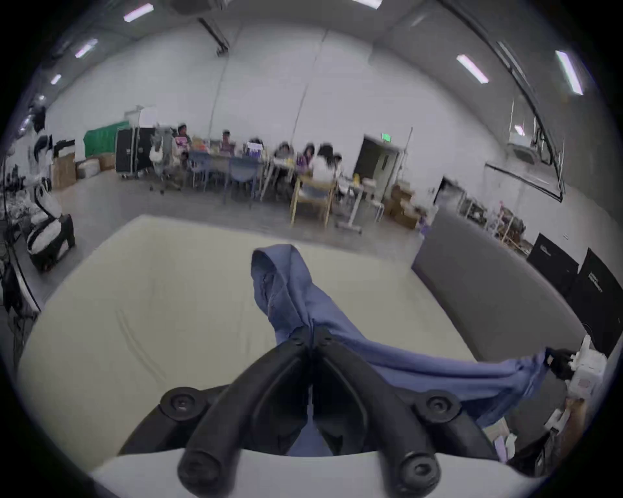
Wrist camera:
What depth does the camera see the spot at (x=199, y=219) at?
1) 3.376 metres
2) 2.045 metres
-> 2) 2.045 metres
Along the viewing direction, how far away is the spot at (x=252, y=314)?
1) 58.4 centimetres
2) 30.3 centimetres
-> 1) 58.4 centimetres
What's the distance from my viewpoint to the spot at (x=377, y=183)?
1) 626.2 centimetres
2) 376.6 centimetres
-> 1) 626.2 centimetres
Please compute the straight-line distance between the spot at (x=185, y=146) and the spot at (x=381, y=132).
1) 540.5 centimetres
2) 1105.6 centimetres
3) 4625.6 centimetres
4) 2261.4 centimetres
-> 1) 540.5 centimetres
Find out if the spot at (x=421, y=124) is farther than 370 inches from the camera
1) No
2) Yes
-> 1) No
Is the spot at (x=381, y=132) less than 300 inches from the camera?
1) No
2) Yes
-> 2) Yes
